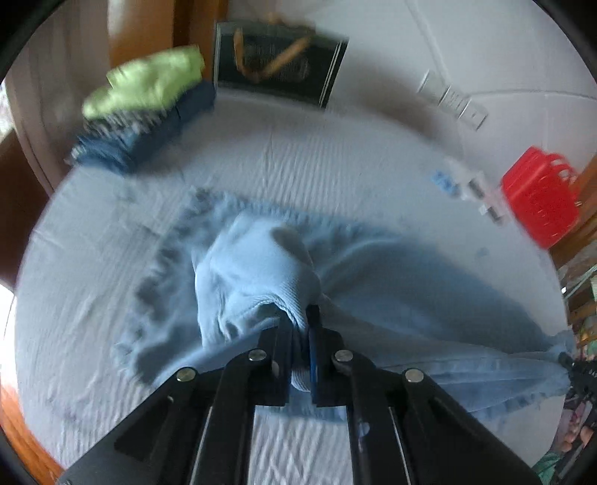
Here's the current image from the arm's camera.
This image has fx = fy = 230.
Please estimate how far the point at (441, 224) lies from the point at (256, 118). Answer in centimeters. 38.7 centimeters.
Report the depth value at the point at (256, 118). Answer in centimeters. 37.5 centimeters.
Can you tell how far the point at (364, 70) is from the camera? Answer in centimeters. 50.6 centimeters.
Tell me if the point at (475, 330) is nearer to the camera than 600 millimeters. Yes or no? Yes.
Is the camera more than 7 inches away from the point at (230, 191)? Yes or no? Yes.
